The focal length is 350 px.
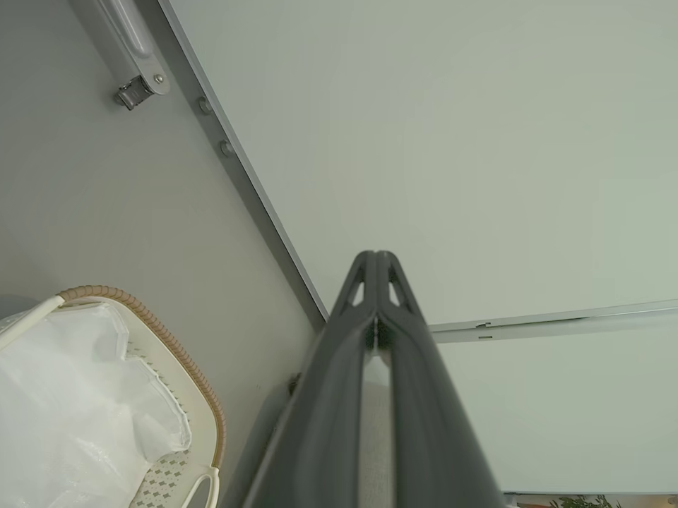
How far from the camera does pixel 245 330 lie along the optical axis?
755 mm

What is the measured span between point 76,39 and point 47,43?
0.048 metres

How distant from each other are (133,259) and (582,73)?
758 mm

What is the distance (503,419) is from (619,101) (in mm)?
944

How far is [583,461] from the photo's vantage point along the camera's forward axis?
1.082 metres

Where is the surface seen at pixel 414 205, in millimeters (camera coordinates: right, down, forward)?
(157, -101, 698)

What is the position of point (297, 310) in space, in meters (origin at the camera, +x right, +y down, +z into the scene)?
(-0.109, 0.154, 0.955)

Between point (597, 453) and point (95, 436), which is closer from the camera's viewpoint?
point (95, 436)

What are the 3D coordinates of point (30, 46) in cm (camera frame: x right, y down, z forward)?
(-41.1, -27.6, 45.2)

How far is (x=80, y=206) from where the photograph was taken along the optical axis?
490 mm

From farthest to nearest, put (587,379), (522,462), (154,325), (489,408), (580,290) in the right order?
(522,462) > (489,408) > (587,379) > (580,290) > (154,325)

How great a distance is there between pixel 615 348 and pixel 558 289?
0.250 metres

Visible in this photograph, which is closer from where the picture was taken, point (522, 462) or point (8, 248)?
point (8, 248)

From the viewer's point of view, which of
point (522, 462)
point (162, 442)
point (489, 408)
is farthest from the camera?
point (522, 462)

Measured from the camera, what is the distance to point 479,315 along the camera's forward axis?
2.716 ft

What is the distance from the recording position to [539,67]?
0.502 meters

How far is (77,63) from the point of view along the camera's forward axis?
0.506 m

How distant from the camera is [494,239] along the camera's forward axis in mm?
699

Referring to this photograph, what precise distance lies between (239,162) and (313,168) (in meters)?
0.216

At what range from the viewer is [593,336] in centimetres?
78.6

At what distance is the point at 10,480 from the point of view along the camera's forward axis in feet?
1.109

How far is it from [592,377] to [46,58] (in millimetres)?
1297

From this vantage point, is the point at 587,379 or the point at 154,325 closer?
the point at 154,325
